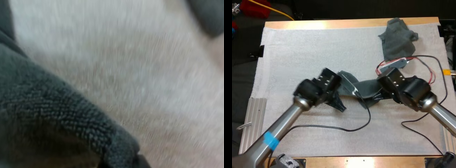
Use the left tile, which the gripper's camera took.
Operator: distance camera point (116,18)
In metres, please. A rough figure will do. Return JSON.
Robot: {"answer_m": 0.32}
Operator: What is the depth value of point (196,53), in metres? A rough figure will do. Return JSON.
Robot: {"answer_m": 0.34}
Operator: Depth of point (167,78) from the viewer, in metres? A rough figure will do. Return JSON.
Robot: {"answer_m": 0.33}
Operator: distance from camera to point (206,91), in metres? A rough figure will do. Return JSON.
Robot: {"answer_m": 0.34}
